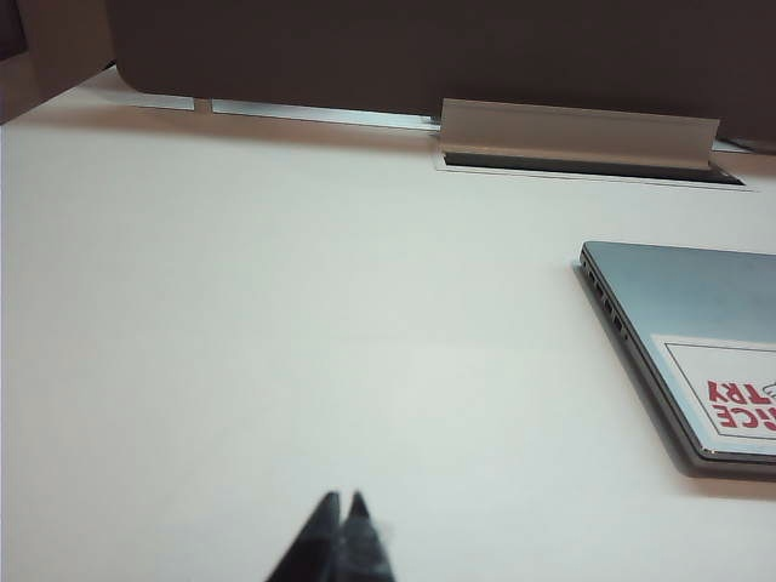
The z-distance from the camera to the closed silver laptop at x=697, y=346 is 34.8cm.
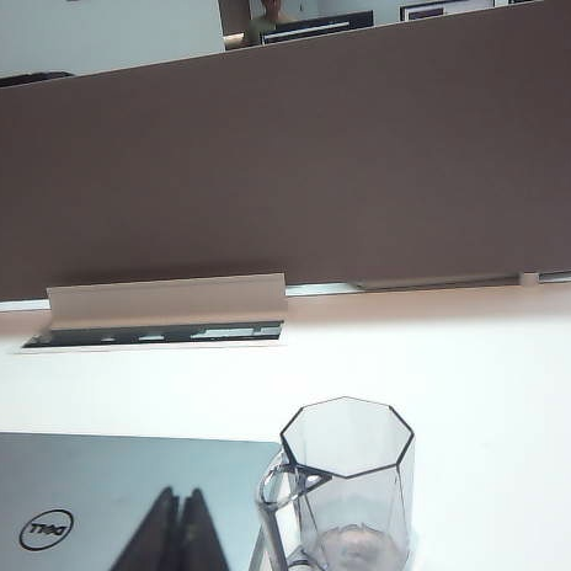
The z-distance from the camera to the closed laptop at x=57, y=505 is 44.4cm.
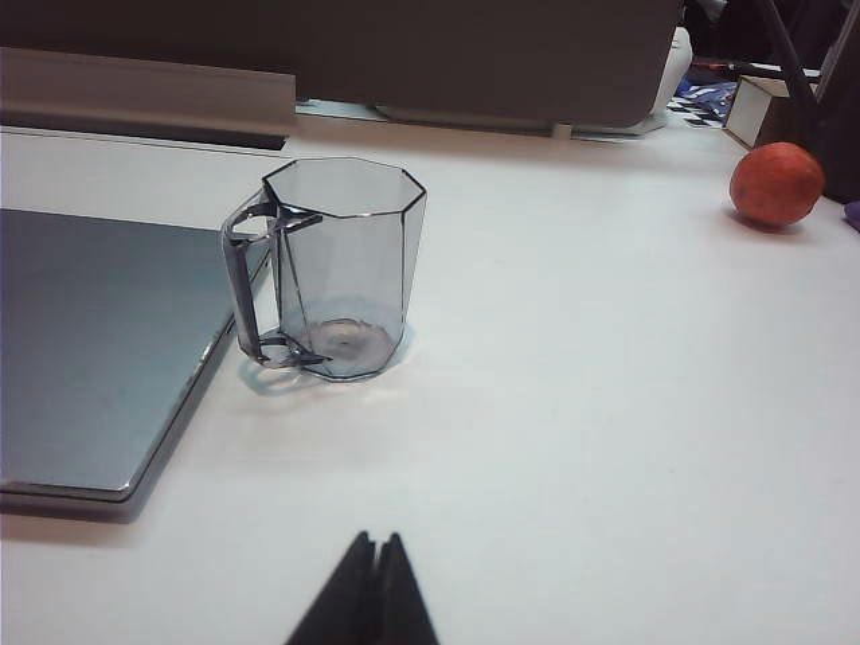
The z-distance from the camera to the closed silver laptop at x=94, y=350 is 30.6cm.
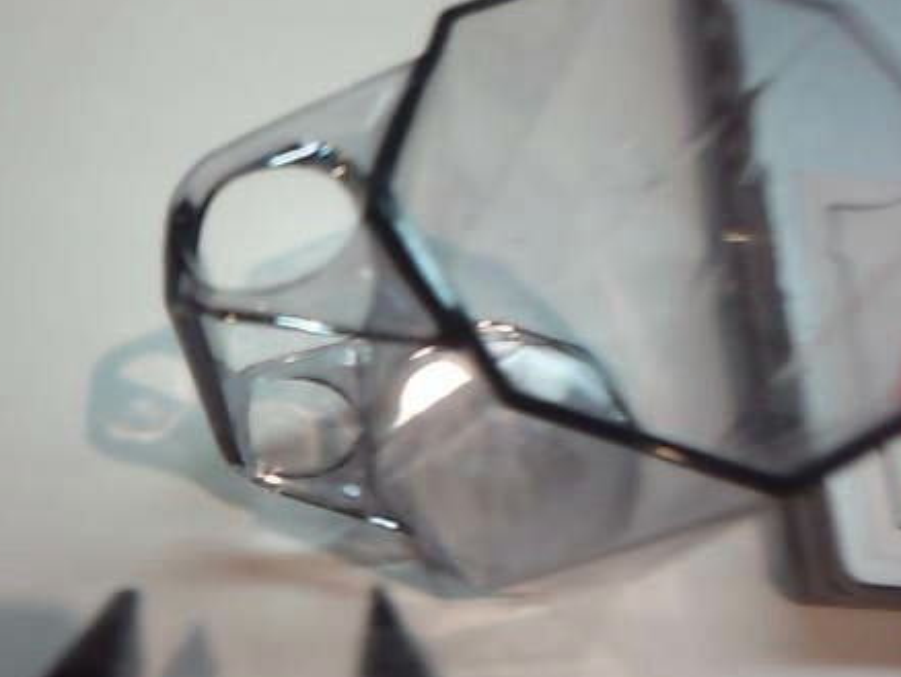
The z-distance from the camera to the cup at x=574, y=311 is 22.4cm.
